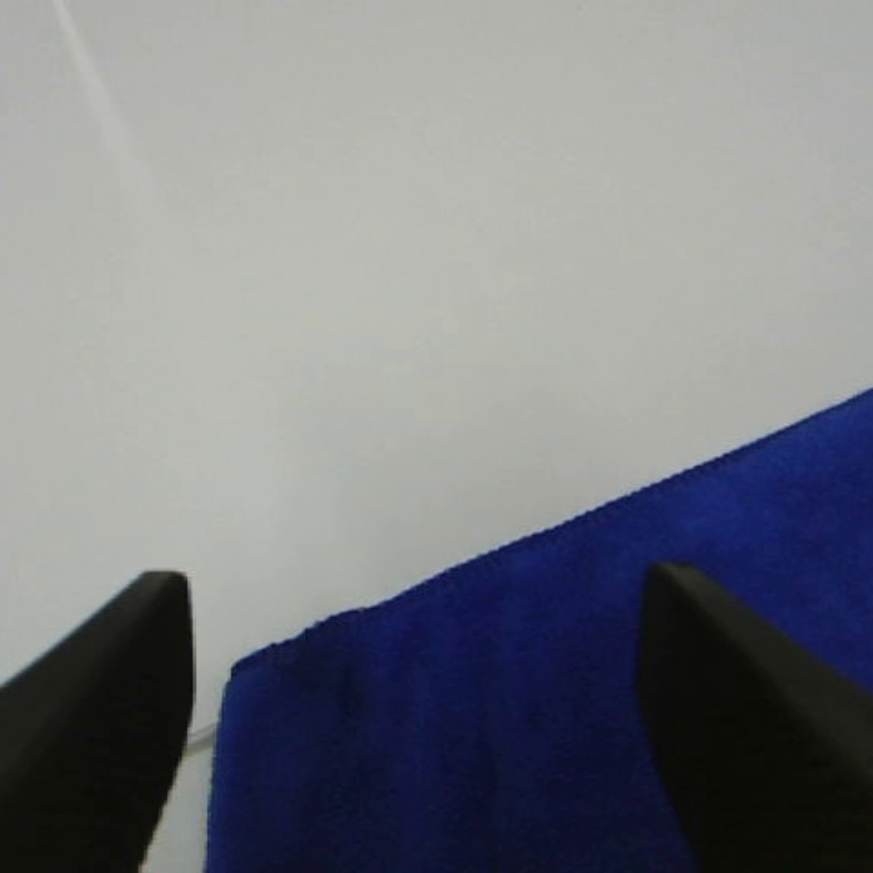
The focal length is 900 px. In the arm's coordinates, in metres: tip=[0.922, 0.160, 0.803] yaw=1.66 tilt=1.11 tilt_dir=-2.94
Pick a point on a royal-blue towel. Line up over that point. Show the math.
Royal-blue towel: at (448, 728)
Where the gripper would land: (484, 813)
Error right in the image ≈ -0.006 m
Error up in the image ≈ 0.018 m
Image right, in the arm's axes = (cos(yaw), sin(yaw)) = (cos(1.66), sin(1.66)) = (-0.089, 0.996)
Image up, in the arm's axes = (-sin(yaw), cos(yaw)) = (-0.996, -0.089)
Move = error right × image right + error up × image up = -0.006 × (-0.089, 0.996) + 0.018 × (-0.996, -0.089) = (-0.017, -0.008) m
New position = tip + move = (0.922, 0.160) + (-0.017, -0.008) = (0.905, 0.152) m
Distance to move = √((-0.017)² + (-0.008)²) = 0.019 m
Lined up already (within 0.02 m)? 0.019 < 0.02, so yes
